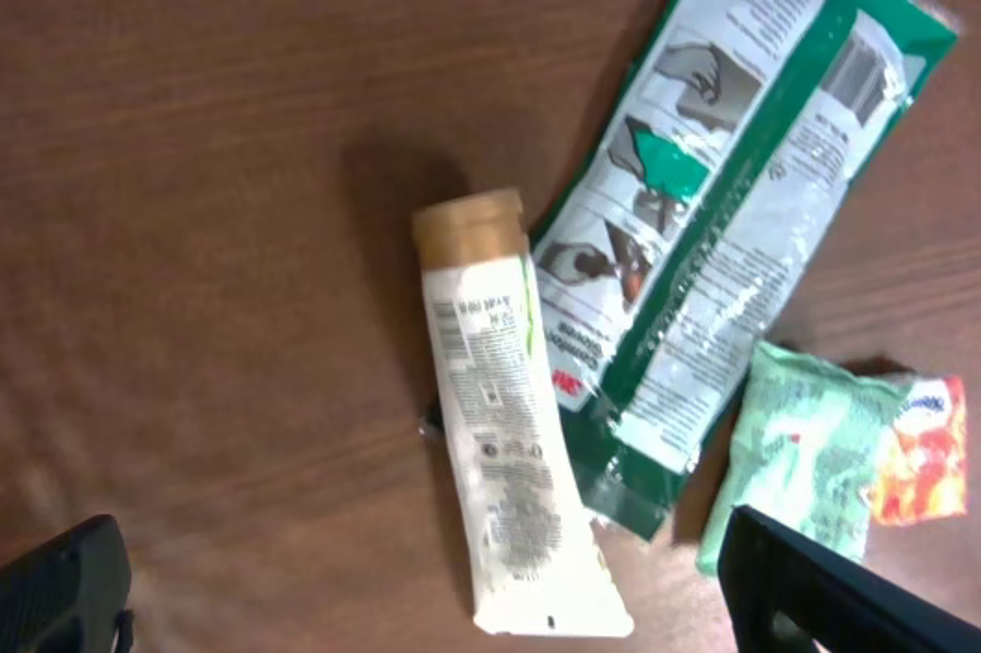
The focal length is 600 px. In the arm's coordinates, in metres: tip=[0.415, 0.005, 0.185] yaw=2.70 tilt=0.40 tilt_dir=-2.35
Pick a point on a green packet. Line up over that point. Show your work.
Green packet: pixel (772, 86)
Spot straight below the gripper: (367, 373)
Gap right in the image ≈ 0.193 m
Gap up in the image ≈ 0.140 m
Image right, in the arm's axes = (cos(yaw), sin(yaw)) = (cos(2.70), sin(2.70)) = (-0.904, 0.427)
Image up, in the arm's axes = (-sin(yaw), cos(yaw)) = (-0.427, -0.904)
Move = gap right × image right + gap up × image up = 0.193 × (-0.904, 0.427) + 0.140 × (-0.427, -0.904) = (-0.234, -0.044) m
New position = tip + move = (0.415, 0.005) + (-0.234, -0.044) = (0.181, -0.039) m
Distance to move = √((-0.234)² + (-0.044)²) = 0.238 m
Lined up before the move (within 0.02 m)? 0.238 ≥ 0.02, so no
